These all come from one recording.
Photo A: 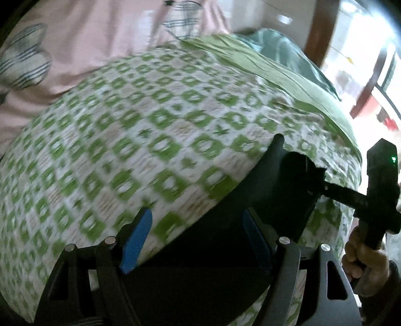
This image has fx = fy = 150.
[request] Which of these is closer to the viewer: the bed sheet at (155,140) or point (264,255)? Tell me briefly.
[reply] I'd say point (264,255).
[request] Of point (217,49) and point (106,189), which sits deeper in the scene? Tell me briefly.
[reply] Point (217,49).
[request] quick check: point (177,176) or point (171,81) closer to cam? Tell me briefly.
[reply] Point (177,176) is the nearer one.
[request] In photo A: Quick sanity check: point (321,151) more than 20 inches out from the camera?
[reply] Nope.
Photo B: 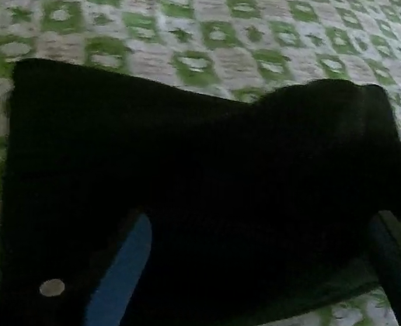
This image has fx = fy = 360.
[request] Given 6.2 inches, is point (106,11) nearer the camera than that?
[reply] Nope.
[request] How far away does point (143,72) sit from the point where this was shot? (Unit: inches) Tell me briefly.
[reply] Roughly 11.4 inches.
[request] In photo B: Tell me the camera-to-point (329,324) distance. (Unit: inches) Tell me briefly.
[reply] About 8.5 inches from the camera.
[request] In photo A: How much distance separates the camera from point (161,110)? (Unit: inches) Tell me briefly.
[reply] It's 10.4 inches away.
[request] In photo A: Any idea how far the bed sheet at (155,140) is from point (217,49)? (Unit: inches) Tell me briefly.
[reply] Around 16.6 inches.
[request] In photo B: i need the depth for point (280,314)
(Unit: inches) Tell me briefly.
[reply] I'd estimate 8.1 inches.
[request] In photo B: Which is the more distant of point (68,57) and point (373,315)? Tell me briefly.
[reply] The farther one is point (68,57).
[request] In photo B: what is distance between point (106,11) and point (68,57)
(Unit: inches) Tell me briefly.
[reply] It comes to 2.9 inches.
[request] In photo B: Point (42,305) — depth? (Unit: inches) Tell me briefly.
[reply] Point (42,305) sits about 3.1 inches away.
